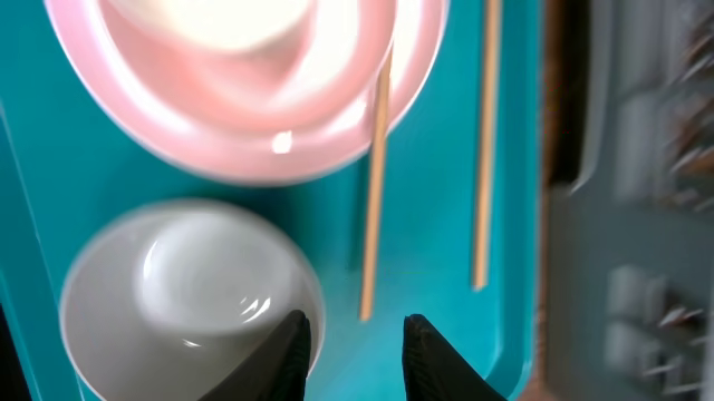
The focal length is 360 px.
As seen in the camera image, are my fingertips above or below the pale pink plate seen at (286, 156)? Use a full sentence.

In the camera image, the fingertips are below the pale pink plate seen at (286, 156).

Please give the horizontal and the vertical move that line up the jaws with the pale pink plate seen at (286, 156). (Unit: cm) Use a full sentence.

Aligning the claw with the pale pink plate seen at (286, 156) in the gripper's frame takes 3.7 centimetres to the left and 0.9 centimetres up.

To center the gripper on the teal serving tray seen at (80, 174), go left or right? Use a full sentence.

With respect to the fingers, the teal serving tray seen at (80, 174) is located on the left.

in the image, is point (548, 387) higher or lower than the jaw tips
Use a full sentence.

In the image, point (548, 387) appears lower than the jaw tips.

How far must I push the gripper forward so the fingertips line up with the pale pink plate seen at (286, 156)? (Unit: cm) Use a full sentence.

Measured along the approach axis, the fingertips are short of the pale pink plate seen at (286, 156) by 11.2 centimetres.

